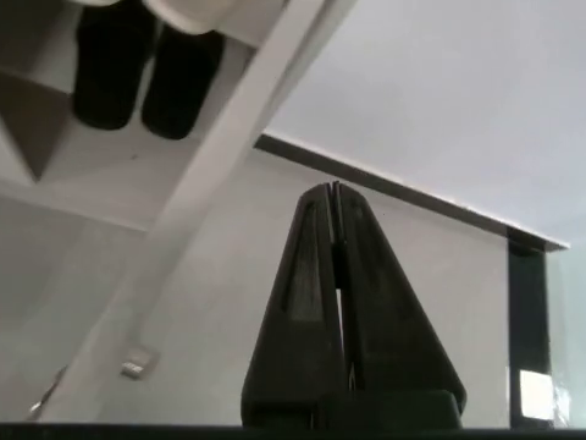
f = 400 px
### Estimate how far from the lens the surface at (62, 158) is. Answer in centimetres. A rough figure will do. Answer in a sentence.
The distance from the camera to the surface at (62, 158) is 68 cm.

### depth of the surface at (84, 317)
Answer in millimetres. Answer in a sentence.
The camera is separated from the surface at (84, 317) by 721 mm.

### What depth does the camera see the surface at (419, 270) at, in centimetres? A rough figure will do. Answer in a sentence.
The surface at (419, 270) lies at roughly 100 cm from the camera.

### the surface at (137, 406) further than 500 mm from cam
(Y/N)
Y

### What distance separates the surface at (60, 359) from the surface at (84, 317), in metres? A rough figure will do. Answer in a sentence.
The distance separating the surface at (60, 359) and the surface at (84, 317) is roughly 0.09 m.

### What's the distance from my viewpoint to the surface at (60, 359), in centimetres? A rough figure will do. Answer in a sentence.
The z-distance from the camera to the surface at (60, 359) is 72 cm.

